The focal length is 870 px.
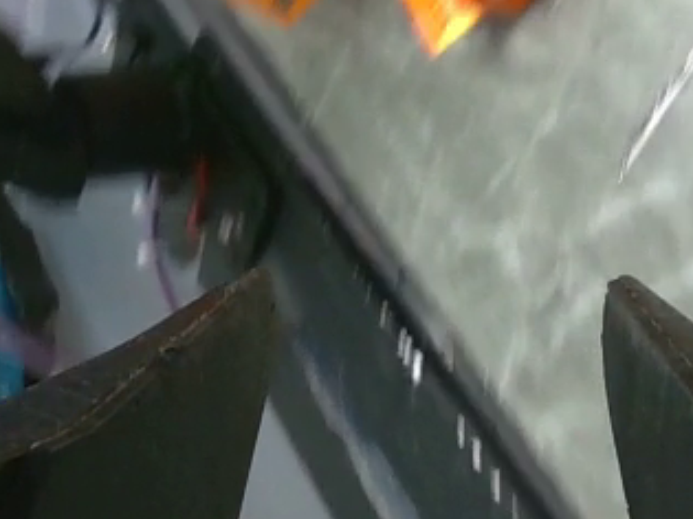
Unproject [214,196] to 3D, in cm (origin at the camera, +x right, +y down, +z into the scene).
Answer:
(-6.9, -3.4, 46.9)

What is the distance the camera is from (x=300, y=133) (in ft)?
1.340

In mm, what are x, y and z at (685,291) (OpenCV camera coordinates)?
(97, 9, 240)

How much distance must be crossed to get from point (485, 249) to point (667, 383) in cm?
21.6

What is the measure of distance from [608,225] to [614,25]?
61 millimetres

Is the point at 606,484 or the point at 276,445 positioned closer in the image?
the point at 606,484

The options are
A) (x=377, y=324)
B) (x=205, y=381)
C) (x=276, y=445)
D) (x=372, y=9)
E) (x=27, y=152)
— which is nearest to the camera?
(x=205, y=381)

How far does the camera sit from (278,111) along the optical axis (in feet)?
1.383

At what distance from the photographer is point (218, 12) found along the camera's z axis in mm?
458

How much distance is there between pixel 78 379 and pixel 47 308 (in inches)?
28.25

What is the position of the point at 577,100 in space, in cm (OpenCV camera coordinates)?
(7.2, -5.0, 26.1)

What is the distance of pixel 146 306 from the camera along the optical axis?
23.70 inches

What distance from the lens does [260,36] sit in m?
0.424

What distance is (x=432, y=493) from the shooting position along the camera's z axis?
0.362 metres

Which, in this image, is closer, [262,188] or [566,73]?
[566,73]

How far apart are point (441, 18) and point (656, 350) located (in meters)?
0.197

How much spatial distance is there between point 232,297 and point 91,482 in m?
0.051

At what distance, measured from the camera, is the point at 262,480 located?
0.496 m

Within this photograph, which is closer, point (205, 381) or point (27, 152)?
point (205, 381)

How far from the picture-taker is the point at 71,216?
0.715m

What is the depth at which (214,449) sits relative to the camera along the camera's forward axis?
0.121 metres

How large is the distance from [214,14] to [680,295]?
1.014 feet

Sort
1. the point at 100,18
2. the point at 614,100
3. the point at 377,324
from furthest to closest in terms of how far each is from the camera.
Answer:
the point at 100,18 > the point at 377,324 > the point at 614,100
